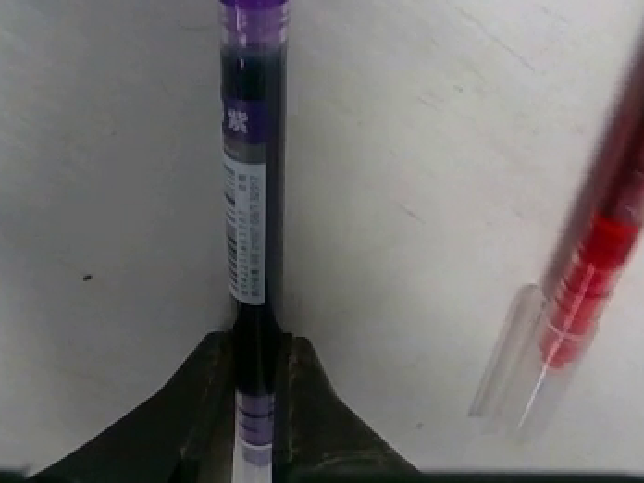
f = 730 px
Tell me if the dark pen at <252, 171> is farther away than the point at <6, 328>. True or false?
False
Which object lies further away from the lens, the point at <24, 341> or the red pen at <641, 152>?
point at <24, 341>
How much distance separates the camera from the point at <60, 169>? Measure in mm.
118
Tell me the distance from the viewpoint to the point at <548, 228>. Measure in mm.
138
Based on this photo, what's the distance between the red pen at <641, 152> and the dark pen at <252, 171>? Measure in mm.
63
Can you measure the point at <548, 228> to the point at <206, 24>? Measure in mm.
73
